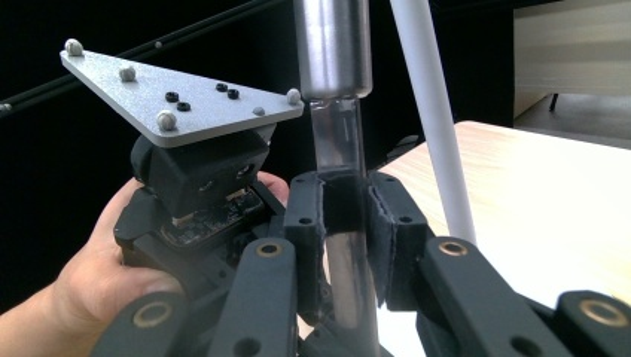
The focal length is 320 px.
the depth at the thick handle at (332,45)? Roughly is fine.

Around 4 inches

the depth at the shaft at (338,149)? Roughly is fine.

Around 4 inches

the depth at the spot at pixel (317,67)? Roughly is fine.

Around 4 inches

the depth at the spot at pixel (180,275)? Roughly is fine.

Around 5 inches

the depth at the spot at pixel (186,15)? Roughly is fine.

Around 40 inches

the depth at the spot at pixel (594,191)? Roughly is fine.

Around 15 inches

